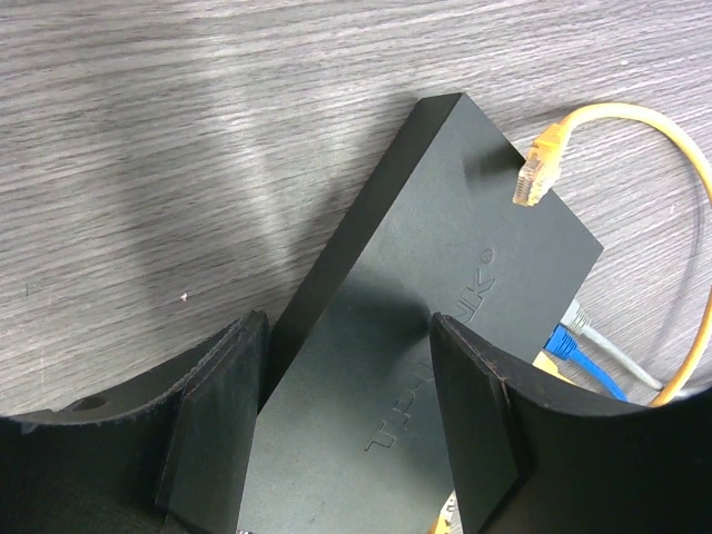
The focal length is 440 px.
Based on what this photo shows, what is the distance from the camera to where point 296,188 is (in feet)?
0.481

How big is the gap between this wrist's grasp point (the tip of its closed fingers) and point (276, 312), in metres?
0.026

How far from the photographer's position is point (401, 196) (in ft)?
0.444

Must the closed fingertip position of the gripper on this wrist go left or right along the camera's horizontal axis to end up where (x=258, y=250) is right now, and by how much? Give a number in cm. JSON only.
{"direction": "left", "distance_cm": 3.0}

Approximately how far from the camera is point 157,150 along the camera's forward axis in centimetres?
12.6

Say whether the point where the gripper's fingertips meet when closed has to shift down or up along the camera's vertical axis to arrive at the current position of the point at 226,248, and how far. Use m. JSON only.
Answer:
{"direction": "up", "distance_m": 0.025}

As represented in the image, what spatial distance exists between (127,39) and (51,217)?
53 millimetres

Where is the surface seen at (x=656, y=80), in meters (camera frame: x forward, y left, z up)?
(0.208, -0.144, 0.091)

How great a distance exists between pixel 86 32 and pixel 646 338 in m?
0.305

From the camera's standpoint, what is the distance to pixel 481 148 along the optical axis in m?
0.143

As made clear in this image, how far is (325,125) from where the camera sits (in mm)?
145

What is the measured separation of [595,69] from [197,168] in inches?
6.82

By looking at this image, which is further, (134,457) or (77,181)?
(77,181)

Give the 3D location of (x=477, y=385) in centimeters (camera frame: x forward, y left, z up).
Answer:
(9.6, -2.7, -2.6)

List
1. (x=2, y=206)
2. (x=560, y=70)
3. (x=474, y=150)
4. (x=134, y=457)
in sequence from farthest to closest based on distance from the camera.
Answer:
1. (x=560, y=70)
2. (x=474, y=150)
3. (x=2, y=206)
4. (x=134, y=457)

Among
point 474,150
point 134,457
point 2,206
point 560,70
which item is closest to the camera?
point 134,457

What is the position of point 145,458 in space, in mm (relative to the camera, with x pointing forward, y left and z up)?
(65, 32, -28)

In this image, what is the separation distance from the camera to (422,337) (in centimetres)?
15.3

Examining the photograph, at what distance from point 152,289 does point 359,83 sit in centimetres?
9.5

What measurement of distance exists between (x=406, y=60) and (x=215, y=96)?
67 millimetres

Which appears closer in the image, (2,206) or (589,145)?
(2,206)

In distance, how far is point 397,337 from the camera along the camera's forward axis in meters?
0.149

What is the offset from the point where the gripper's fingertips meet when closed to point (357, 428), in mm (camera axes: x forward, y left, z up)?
(2, -4, -37)

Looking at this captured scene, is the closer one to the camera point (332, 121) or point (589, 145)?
point (332, 121)

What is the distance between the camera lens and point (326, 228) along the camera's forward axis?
0.507 feet

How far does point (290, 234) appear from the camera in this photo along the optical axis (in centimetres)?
15.0

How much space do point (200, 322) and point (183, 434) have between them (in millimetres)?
70
